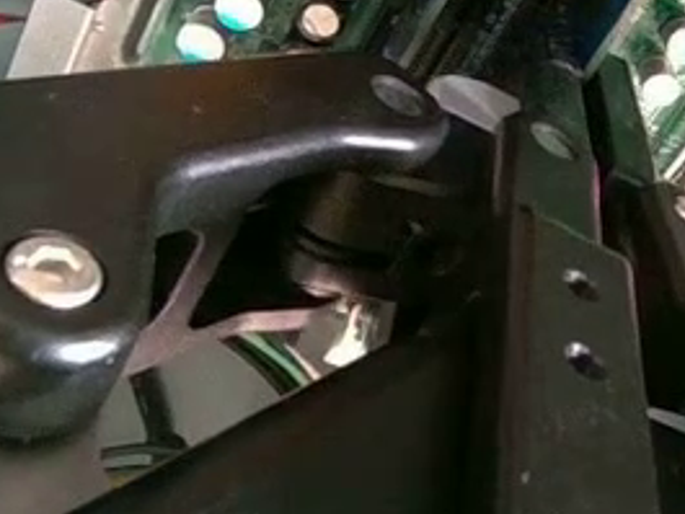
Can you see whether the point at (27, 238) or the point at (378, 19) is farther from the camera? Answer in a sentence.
The point at (378, 19) is the more distant one.
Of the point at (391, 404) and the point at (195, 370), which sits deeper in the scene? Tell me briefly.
Farther: the point at (195, 370)
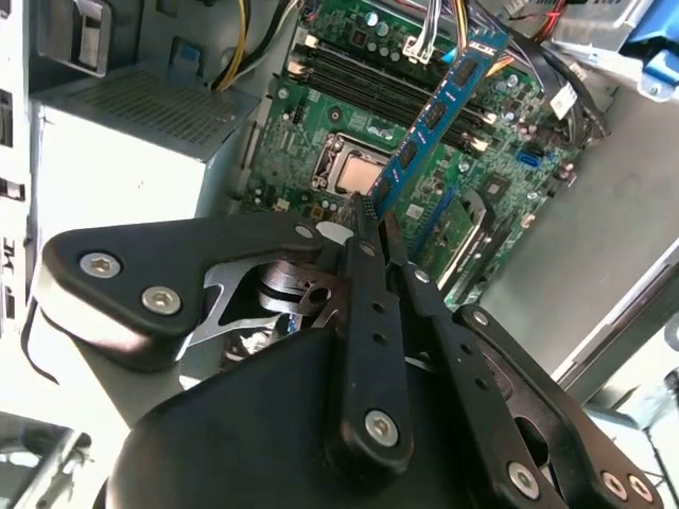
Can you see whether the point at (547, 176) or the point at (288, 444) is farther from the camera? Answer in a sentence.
The point at (547, 176) is the more distant one.
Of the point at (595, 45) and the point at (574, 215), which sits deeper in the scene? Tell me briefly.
Farther: the point at (574, 215)
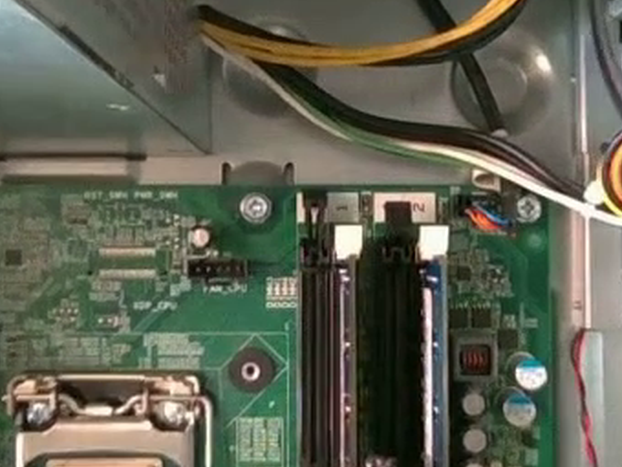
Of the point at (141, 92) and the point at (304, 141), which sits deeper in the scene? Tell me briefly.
Farther: the point at (304, 141)
